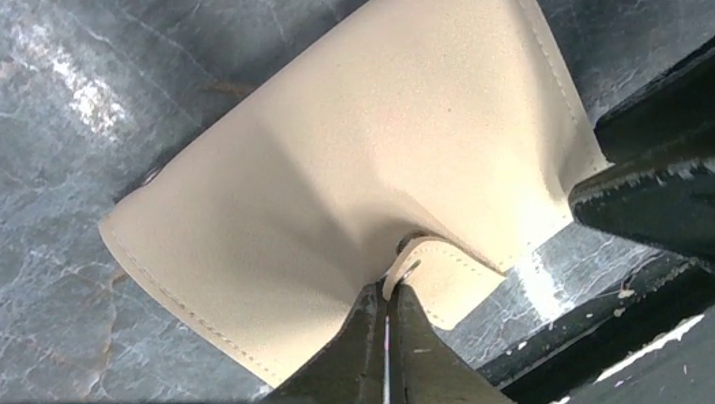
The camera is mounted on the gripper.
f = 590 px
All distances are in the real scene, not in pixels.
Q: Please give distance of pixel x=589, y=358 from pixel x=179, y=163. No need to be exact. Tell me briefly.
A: Best guess: 0.15 m.
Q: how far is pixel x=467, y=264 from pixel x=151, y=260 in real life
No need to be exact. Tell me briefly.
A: Approximately 0.08 m.
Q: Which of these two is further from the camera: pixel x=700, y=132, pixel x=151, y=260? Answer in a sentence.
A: Pixel x=151, y=260, it's more distant.
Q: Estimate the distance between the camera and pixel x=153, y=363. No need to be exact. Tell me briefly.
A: Approximately 0.16 m.
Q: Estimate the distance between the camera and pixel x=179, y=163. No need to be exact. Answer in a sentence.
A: The camera is 0.14 m from pixel x=179, y=163.
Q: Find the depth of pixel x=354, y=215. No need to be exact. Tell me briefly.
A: 0.14 m, roughly.
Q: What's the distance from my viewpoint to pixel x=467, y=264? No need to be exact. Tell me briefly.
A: Roughly 0.15 m from the viewpoint.
